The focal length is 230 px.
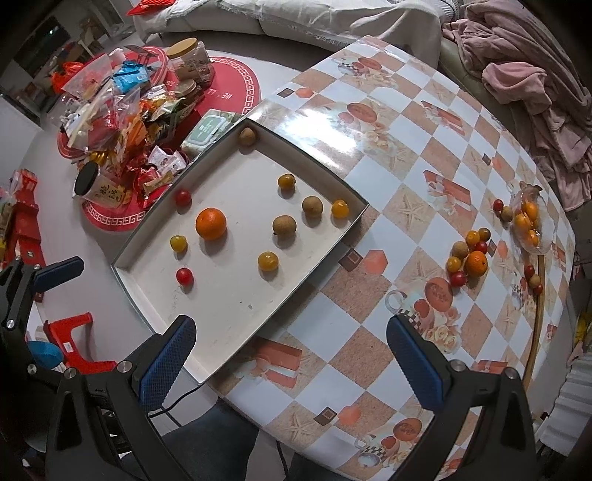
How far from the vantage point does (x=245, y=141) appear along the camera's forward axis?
0.945 ft

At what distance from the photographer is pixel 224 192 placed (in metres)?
0.29

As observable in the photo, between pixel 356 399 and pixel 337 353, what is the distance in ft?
0.24

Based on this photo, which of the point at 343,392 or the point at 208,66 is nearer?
the point at 343,392

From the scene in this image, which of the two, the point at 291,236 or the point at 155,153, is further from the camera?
the point at 155,153

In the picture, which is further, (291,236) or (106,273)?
(106,273)

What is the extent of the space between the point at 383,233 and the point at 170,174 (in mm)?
477

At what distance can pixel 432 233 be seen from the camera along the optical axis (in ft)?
0.88

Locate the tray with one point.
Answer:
(344, 226)

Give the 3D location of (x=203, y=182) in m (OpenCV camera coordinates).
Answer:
(-0.123, -0.099, 0.296)

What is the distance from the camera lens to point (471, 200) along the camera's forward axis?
0.886ft

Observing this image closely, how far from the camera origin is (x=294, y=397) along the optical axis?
0.24 metres

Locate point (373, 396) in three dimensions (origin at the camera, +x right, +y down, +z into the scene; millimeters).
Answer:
(106, 186, 237)

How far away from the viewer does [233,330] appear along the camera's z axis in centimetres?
25.6

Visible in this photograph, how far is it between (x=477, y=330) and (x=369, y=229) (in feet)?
0.76

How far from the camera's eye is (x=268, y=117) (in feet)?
1.03

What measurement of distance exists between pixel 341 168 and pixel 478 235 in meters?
0.23

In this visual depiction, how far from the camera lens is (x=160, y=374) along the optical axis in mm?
70
